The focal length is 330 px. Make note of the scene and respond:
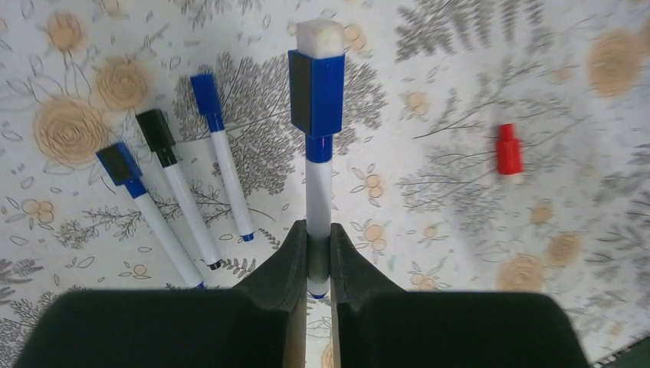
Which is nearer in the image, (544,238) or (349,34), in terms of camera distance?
(349,34)

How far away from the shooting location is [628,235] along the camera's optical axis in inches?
10.43

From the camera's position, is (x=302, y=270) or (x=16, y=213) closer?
(x=302, y=270)

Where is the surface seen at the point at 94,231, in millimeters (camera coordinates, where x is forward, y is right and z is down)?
(203, -145, 27)

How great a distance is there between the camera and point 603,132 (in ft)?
0.81

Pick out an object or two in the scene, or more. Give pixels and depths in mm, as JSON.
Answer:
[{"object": "floral cloth", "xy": [429, 230], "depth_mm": 237}, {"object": "blue cap", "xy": [316, 95], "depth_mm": 90}, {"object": "white pen", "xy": [318, 184], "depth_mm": 111}]

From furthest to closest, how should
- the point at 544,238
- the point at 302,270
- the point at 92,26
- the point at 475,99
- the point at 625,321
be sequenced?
the point at 625,321, the point at 544,238, the point at 475,99, the point at 92,26, the point at 302,270

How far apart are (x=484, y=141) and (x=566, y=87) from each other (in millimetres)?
73

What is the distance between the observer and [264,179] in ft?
0.70

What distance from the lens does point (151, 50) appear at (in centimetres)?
19.1

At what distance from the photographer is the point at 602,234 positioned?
0.856 feet

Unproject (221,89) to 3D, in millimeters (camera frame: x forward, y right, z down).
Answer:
(201, -64, -60)

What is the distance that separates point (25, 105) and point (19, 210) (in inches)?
2.46

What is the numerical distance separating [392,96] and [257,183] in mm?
105

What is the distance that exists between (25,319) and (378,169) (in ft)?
0.80

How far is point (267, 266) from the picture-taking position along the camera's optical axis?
0.09 m

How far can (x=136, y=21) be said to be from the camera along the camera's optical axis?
18.7 cm

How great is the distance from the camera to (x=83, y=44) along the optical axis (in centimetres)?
18.5
